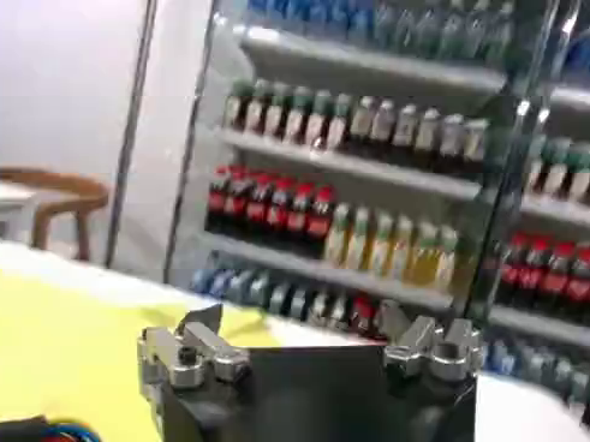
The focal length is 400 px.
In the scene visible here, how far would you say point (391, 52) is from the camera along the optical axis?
127.3 centimetres

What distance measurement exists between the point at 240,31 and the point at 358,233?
764 millimetres

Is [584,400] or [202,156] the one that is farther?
[202,156]

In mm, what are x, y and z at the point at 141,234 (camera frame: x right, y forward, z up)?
(-791, 2037, -72)

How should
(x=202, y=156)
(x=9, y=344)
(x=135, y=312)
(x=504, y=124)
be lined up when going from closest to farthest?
(x=9, y=344), (x=135, y=312), (x=504, y=124), (x=202, y=156)

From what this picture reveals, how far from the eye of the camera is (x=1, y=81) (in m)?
2.12

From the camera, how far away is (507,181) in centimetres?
110.9

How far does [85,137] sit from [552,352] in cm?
225.7

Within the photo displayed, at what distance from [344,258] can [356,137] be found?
400 millimetres

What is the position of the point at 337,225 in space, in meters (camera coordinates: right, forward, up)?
(0.137, 1.308, -0.014)

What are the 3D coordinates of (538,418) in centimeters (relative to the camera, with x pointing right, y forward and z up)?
(29.3, 46.8, -23.7)

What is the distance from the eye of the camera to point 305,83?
158.5 cm

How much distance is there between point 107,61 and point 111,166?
52.1 cm

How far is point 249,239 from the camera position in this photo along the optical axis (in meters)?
1.37

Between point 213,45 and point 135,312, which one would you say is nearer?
point 135,312

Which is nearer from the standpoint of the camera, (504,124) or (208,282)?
(504,124)

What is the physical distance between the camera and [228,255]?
1616 mm

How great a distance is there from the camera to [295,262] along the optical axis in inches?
51.13

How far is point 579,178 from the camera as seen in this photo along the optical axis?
119.5cm

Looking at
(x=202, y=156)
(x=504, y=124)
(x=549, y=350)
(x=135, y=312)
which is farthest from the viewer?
(x=202, y=156)

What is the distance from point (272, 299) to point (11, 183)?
132.0 centimetres

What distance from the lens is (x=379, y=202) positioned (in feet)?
5.26

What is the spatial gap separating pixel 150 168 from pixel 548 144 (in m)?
1.69
